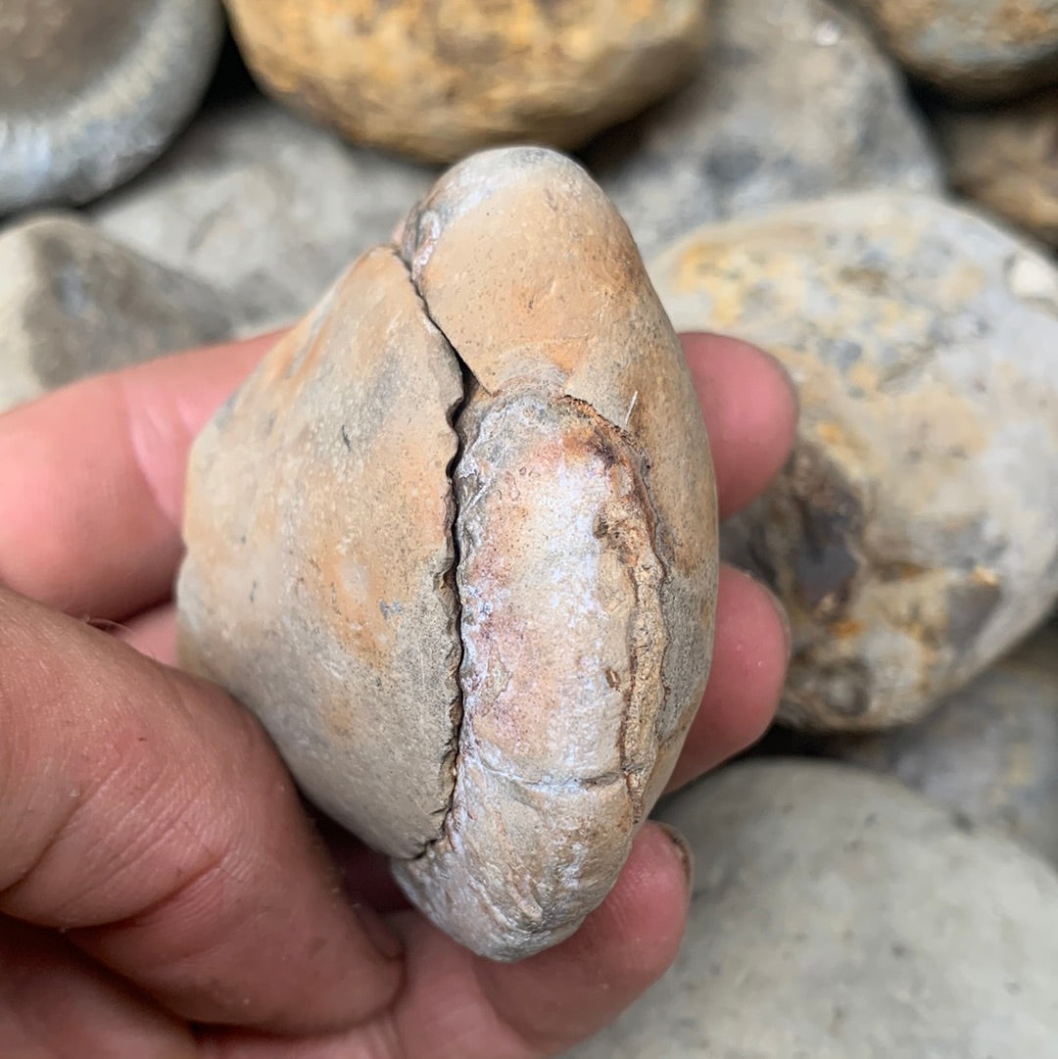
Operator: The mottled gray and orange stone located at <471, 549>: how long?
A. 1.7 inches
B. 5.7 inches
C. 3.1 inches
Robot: C
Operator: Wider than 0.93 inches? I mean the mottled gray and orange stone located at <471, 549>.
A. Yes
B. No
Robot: A
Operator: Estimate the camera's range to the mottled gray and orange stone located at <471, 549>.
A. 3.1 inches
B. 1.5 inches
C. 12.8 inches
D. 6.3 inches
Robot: D
